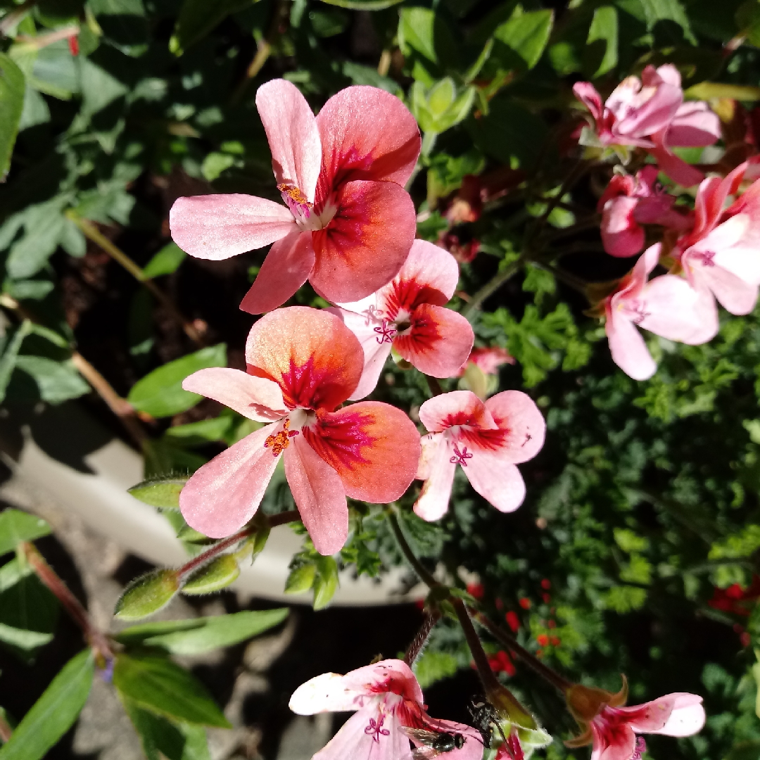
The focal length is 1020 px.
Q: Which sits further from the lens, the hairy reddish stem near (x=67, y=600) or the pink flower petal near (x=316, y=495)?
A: The hairy reddish stem
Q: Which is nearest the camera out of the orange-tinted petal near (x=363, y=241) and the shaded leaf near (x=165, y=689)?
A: The orange-tinted petal
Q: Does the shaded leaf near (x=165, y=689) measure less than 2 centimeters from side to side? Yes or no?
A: Yes
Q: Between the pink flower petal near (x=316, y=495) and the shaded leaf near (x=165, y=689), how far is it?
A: 7.3 centimeters
